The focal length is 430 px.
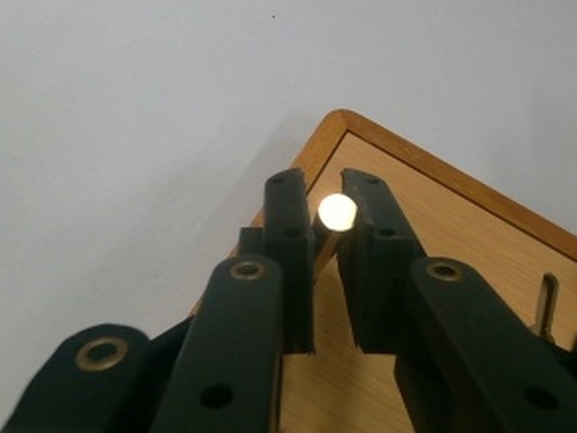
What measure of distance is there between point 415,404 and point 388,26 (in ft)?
0.594

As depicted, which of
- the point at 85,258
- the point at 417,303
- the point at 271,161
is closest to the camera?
the point at 417,303

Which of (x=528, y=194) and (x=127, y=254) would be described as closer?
(x=127, y=254)

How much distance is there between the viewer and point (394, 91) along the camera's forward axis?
0.182 metres

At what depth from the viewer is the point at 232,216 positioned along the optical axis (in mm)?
139

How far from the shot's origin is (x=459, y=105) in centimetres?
19.2

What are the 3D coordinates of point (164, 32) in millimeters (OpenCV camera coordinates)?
(-46, -69, 159)

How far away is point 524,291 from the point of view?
0.119 metres

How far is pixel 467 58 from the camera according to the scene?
209 mm

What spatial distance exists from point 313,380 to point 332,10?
16.3 centimetres

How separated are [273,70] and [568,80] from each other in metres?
0.172

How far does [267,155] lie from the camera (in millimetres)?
149

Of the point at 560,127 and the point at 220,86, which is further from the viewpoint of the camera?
the point at 560,127

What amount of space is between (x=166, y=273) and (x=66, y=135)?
0.054 meters

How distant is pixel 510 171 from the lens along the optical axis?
0.185 meters

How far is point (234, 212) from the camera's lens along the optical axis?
0.139 m

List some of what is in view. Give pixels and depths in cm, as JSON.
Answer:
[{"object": "small wooden peg", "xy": [334, 212], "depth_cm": 9.0}]

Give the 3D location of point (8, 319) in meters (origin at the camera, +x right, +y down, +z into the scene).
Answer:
(-0.072, 0.027, 0.110)
